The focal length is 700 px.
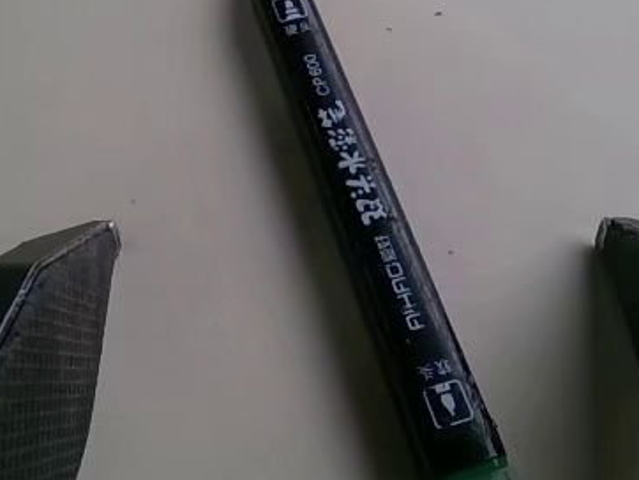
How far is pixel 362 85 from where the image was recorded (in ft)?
0.389

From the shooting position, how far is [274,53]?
11.3cm

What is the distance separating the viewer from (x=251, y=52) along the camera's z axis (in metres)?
0.119

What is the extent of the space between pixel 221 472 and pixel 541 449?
4.2 cm

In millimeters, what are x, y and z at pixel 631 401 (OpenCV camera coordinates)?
(42, 22, 99)

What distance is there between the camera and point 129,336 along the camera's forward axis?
0.096 metres

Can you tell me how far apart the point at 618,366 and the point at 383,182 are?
4.2 centimetres

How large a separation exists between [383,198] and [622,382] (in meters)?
0.041

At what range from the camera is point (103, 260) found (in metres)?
0.092

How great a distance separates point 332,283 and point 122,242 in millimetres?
32

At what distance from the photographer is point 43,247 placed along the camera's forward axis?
0.258 feet

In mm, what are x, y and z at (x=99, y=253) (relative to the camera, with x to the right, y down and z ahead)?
(-28, 2, 88)

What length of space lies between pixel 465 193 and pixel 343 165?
2.2cm

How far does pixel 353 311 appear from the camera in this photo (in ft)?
0.332

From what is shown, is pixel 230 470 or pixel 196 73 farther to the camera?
pixel 196 73

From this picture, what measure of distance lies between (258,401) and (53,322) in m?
0.032

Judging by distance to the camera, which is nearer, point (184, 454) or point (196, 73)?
point (184, 454)

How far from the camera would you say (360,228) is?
97 millimetres

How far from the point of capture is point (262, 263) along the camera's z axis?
10.3cm

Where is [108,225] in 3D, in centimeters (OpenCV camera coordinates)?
(-3.0, -0.2, 9.8)
